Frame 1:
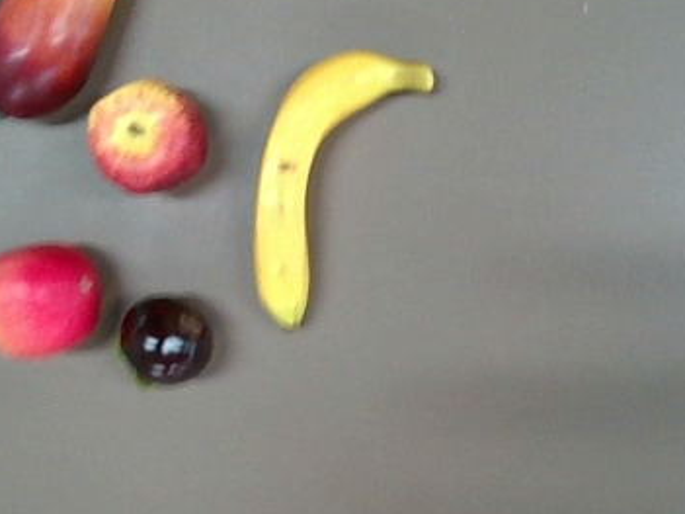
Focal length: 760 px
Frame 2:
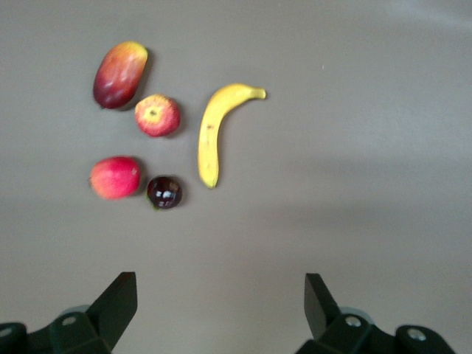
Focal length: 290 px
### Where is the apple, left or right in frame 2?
left

